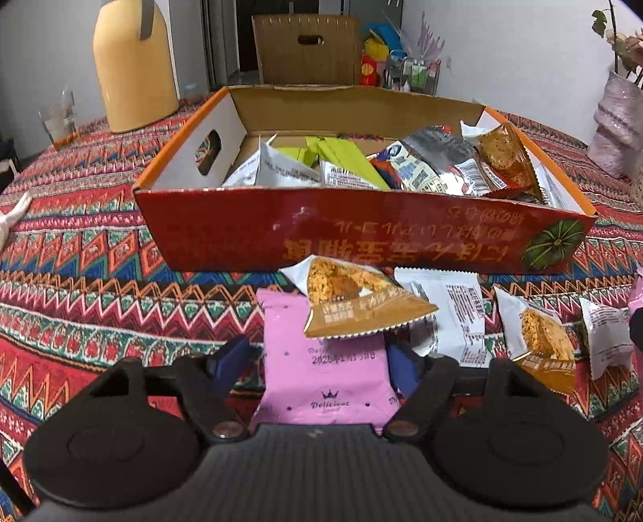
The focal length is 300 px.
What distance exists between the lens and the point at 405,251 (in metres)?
0.18

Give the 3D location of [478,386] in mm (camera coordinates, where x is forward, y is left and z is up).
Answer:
(83, -53, -39)

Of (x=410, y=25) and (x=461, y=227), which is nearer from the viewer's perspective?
(x=461, y=227)

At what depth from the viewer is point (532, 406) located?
0.182ft

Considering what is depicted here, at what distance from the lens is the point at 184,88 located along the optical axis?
7.258 feet

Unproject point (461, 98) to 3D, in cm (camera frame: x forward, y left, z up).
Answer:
(132.5, -80.2, 93.7)

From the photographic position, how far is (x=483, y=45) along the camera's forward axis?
99.5 centimetres

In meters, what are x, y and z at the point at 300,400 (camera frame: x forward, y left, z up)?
(0.126, 0.007, -0.059)

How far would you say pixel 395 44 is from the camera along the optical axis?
188.6 centimetres

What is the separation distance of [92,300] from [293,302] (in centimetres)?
15.6

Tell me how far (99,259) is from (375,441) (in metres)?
0.25

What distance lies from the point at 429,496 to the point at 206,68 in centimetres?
366.0

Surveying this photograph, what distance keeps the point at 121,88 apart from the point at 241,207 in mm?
425

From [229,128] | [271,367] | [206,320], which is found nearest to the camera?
[271,367]

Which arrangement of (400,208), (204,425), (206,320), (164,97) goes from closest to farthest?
(204,425) < (400,208) < (206,320) < (164,97)

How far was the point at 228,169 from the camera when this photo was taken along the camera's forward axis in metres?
0.28

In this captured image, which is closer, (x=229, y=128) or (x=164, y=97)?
(x=229, y=128)

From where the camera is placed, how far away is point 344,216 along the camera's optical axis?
159mm

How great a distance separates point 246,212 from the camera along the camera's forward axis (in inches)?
6.15

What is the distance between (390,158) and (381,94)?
0.12 metres

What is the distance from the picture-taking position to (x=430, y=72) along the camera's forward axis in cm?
153.6

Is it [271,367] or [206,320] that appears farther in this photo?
[206,320]

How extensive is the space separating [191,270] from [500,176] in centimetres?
23.5
